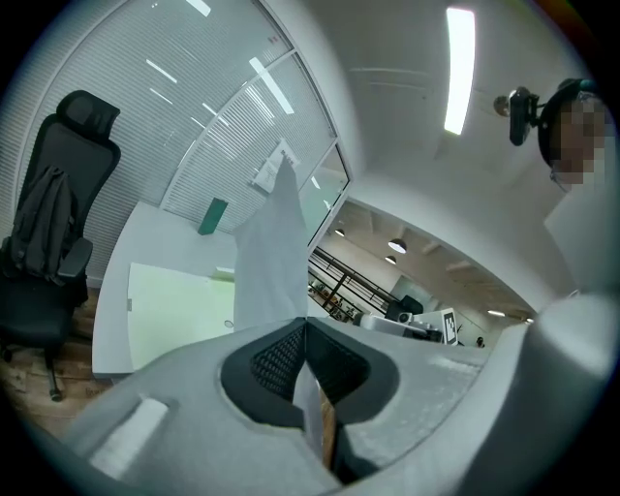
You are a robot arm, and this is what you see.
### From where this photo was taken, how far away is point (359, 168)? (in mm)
It's about 2370 millimetres away.

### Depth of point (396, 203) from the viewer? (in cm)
Maybe 215 centimetres.

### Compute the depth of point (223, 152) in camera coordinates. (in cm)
Roughly 88 centimetres from the viewpoint.

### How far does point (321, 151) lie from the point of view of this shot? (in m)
Roughly 1.58 metres.

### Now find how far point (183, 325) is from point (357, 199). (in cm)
Roughly 270 centimetres in a straight line.

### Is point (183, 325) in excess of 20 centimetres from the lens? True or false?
True

